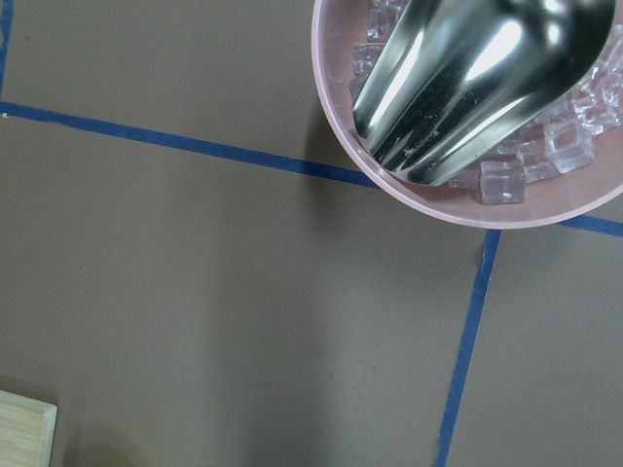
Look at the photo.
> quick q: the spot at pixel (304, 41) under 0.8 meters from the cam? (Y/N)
Y
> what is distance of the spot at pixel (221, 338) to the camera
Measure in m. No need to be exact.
0.35 meters
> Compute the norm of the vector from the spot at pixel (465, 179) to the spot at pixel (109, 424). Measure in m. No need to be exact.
0.33 meters
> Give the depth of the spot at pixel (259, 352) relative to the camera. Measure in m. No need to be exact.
0.35 meters
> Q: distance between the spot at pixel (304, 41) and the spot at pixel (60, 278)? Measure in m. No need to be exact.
0.27 meters
